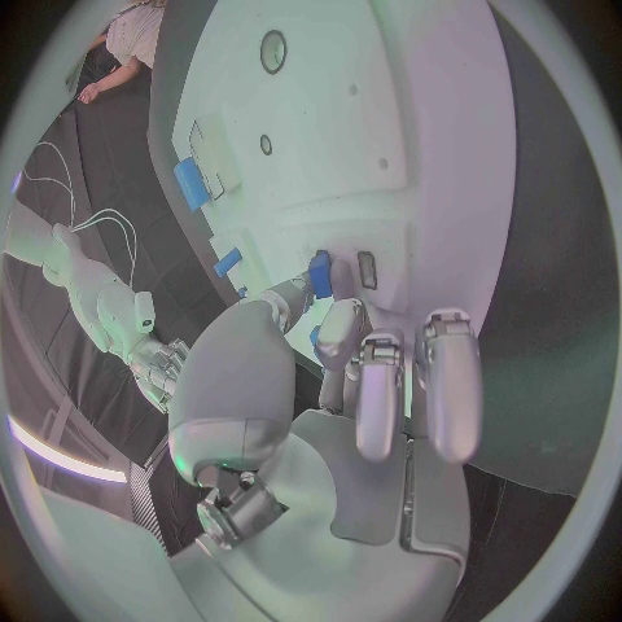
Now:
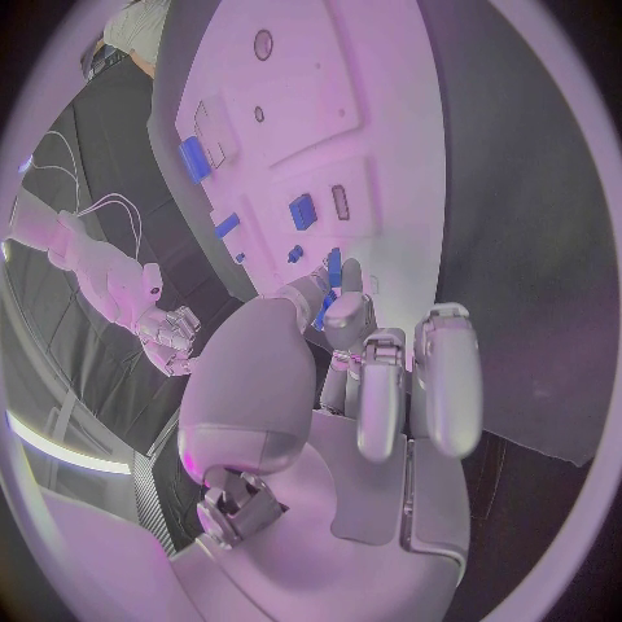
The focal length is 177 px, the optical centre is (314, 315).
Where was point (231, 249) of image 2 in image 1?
[233, 281]
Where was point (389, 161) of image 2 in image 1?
[435, 235]
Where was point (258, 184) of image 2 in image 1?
[264, 224]
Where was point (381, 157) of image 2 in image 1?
[426, 228]
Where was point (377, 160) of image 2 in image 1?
[421, 230]
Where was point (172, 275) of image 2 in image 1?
[173, 288]
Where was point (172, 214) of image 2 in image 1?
[173, 227]
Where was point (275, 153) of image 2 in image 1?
[286, 195]
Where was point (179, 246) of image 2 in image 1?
[179, 260]
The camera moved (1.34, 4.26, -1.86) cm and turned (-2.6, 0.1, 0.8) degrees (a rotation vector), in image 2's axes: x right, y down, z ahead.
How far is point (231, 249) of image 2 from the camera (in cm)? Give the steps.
Match in image 1: (233, 281)
Lens distortion: too large to triangulate
Depth ≈ 32.2 cm
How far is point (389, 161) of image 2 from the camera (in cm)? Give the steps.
Match in image 1: (435, 235)
Lens distortion: too large to triangulate
Depth ≈ 9.3 cm
